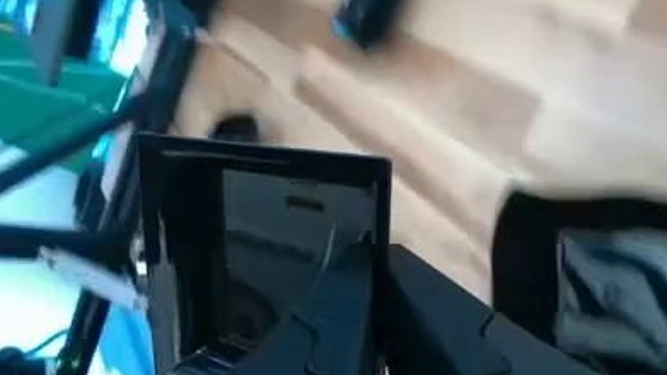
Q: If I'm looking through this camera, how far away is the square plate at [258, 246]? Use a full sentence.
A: In camera coordinates, the square plate at [258, 246] has a depth of 124 mm.
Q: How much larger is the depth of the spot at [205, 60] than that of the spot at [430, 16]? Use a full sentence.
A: How much farther the spot at [205, 60] is than the spot at [430, 16] from the camera: 261 mm.
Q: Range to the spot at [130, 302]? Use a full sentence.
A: From where the picture was taken, the spot at [130, 302] is about 675 mm away.
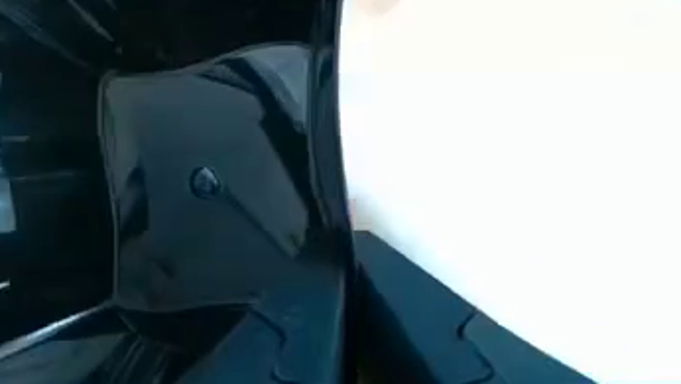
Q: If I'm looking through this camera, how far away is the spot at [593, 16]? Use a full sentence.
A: In camera coordinates, the spot at [593, 16] has a depth of 385 mm.
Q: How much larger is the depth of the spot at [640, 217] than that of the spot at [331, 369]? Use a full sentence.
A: How much farther the spot at [640, 217] is than the spot at [331, 369] from the camera: 300 mm.
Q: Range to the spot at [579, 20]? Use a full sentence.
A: From where the picture was taken, the spot at [579, 20] is about 385 mm away.
